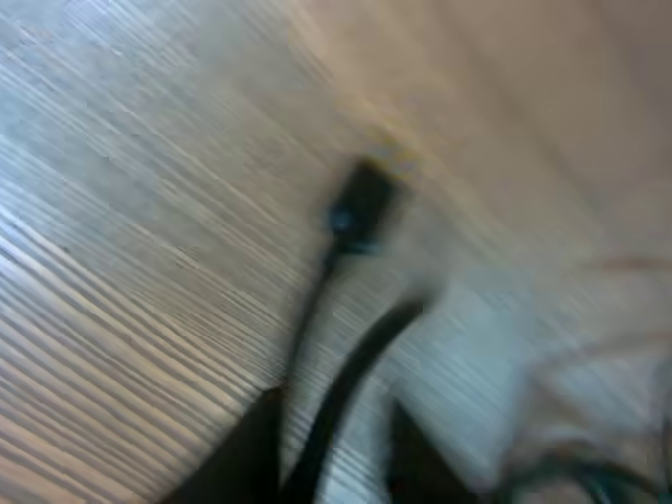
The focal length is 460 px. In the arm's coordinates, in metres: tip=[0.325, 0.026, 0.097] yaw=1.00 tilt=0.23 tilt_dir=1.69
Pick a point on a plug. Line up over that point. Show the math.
Plug: at (361, 212)
Where the gripper would land: (288, 251)
Gap right in the picture ~ 0.032 m
Gap up in the picture ~ 0.017 m
Picture right, in the arm's axes = (cos(yaw), sin(yaw)) = (cos(1.00), sin(1.00)) = (0.540, 0.841)
Picture up, in the arm's axes = (-sin(yaw), cos(yaw)) = (-0.841, 0.540)
Move = gap right * picture right + gap up * picture up = 0.032 * (0.540, 0.841) + 0.017 * (-0.841, 0.540) = (0.003, 0.036) m
Goal = tip + move = (0.325, 0.026) + (0.003, 0.036) = (0.328, 0.062) m
Distance to move = sqrt(0.003**2 + 0.036**2) = 0.036 m
Lined up before moving (within 0.02 m)? 0.036 >= 0.02, so no
